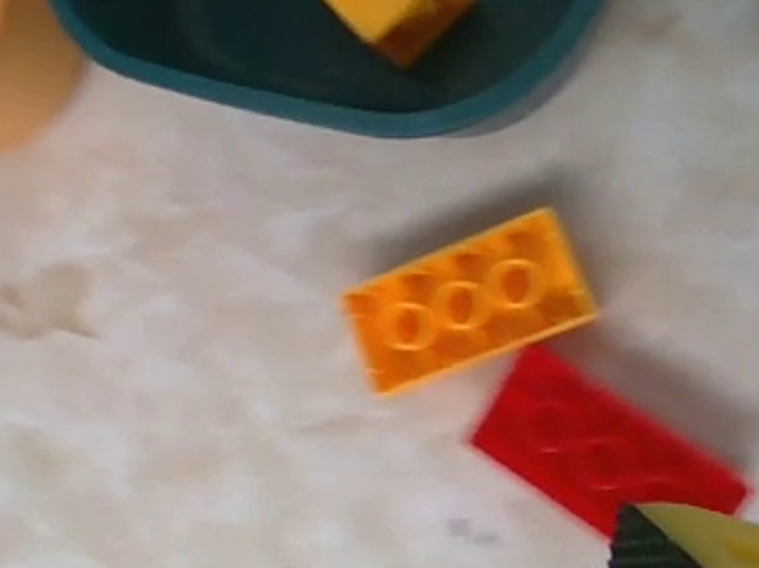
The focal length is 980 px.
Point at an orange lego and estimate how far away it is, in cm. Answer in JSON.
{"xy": [475, 300], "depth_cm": 26.7}
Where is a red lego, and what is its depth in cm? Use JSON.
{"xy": [606, 438], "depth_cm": 24.5}
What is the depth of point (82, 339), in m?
0.34
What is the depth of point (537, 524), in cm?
26.9
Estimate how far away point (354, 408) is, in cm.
29.4
